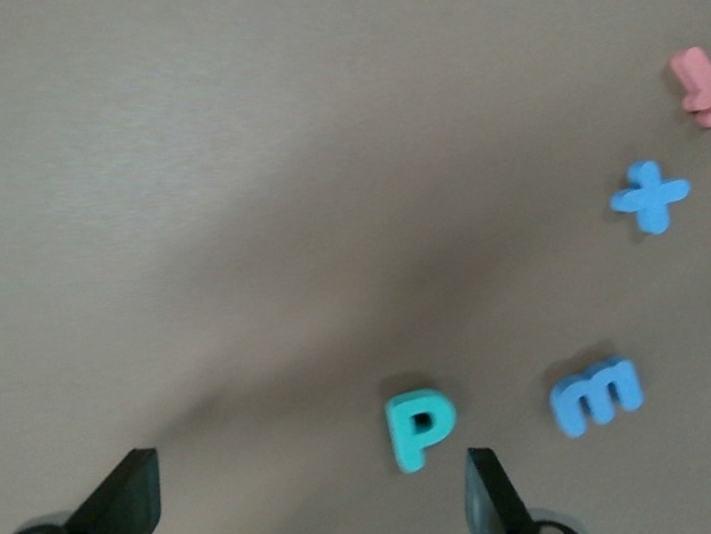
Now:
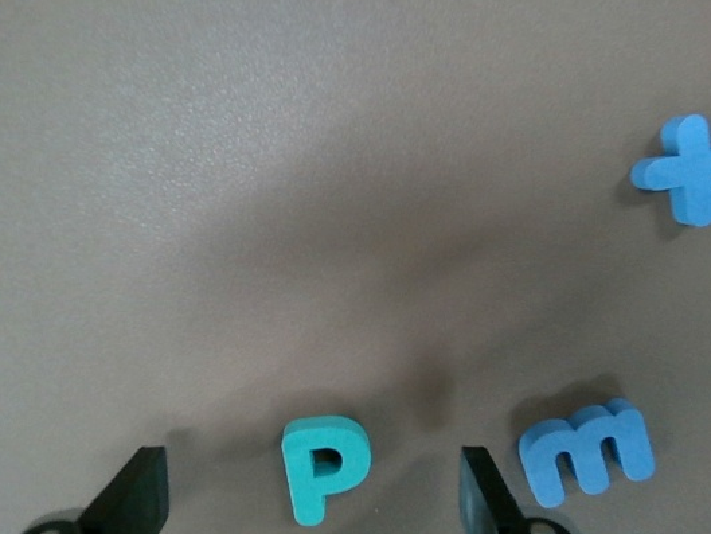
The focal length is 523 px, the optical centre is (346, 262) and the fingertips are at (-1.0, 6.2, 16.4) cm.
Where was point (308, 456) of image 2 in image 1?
[409, 421]
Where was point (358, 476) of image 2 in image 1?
[446, 430]
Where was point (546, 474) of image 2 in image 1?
[572, 413]
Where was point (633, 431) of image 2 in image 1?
[627, 375]
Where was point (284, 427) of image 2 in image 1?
[385, 401]
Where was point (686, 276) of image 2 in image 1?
[651, 267]
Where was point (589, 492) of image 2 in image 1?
[601, 422]
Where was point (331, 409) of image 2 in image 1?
[419, 385]
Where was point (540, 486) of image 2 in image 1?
[568, 422]
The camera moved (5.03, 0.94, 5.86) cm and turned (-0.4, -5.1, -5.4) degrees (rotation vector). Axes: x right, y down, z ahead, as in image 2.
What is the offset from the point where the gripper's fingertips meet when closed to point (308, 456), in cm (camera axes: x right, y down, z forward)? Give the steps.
Match in image 1: (409, 421)
Lens distortion: small
Without the rotation = (409, 421) rotated by (0.4, 5.1, 5.4) degrees = (441, 427)
Shift in x = 441 − 308 = 133 px
Pixels from centre = 441 − 346 = 95 px
Depth = (focal length × move right − pixels from centre × move ahead) / shift = (523 × 5.03 − 95 × 5.86) / 133 = (2630.69 − 556.7) / 133 = 2073.99 / 133 = 15.6 cm
Right of the camera = (x − centre x) × depth / focal length = (308 − 346) × 15.6 / 523 = -1.1 cm
Down from the camera = (y − centre y) × depth / focal length = (456 − 262) × 15.6 / 523 = 5.8 cm
Offset = (right, down, depth) − fingertips = (-1.1, 5.8, 15.6) − (-1.0, 6.2, 16.4) = (-0.1, -0.4, -0.8) cm
Would the fingertips close on that exact spot? yes
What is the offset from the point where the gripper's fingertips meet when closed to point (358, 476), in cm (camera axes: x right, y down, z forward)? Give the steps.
Match in image 1: (446, 430)
Lens distortion: small
Without the rotation = (446, 430) rotated by (0.4, 5.1, 5.4) degrees = (478, 440)
Shift in x = 478 − 358 = 120 px
Pixels from centre = 478 − 346 = 132 px
Depth = (focal length × move right − pixels from centre × move ahead) / shift = (523 × 5.03 − 132 × 5.86) / 120 = (2630.69 − 773.52) / 120 = 1857.17 / 120 = 15.5 cm
Right of the camera = (x − centre x) × depth / focal length = (358 − 346) × 15.5 / 523 = 0.4 cm
Down from the camera = (y − centre y) × depth / focal length = (476 − 262) × 15.5 / 523 = 6.3 cm
Offset = (right, down, depth) − fingertips = (0.4, 6.3, 15.5) − (-1.0, 6.2, 16.4) = (1.4, 0.1, -0.9) cm
Would the fingertips close on that exact spot? yes
